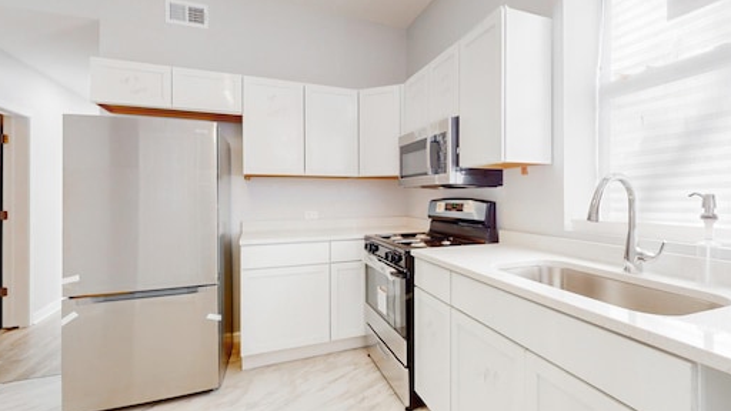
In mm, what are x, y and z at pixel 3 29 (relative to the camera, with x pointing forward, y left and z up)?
(2922, 2760, 1362)

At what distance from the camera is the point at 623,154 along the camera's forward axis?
163cm

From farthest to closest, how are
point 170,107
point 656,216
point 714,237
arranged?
point 170,107 > point 656,216 > point 714,237

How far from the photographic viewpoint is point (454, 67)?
208cm

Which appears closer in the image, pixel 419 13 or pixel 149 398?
pixel 149 398

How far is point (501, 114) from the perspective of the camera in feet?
5.58

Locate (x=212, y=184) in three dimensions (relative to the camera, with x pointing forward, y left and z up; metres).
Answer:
(2.23, 0.92, 0.13)

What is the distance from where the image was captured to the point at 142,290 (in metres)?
2.15

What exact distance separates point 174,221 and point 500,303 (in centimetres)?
185

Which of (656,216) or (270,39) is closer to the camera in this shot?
(656,216)

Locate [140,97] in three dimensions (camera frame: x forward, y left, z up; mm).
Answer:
(2561, 1534, 749)

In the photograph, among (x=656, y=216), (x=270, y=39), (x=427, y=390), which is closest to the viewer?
(x=656, y=216)

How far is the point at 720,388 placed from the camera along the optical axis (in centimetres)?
68

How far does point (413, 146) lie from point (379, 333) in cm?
132

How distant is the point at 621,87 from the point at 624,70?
0.28 feet

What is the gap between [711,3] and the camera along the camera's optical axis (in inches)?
49.4

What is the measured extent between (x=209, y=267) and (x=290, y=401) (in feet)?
3.06

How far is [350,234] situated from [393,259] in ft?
2.44

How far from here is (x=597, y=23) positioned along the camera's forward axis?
1.73 meters

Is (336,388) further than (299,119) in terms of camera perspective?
No

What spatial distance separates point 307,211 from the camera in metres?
3.24

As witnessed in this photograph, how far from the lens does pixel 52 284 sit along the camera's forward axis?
4.14 m

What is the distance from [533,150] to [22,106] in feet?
14.8
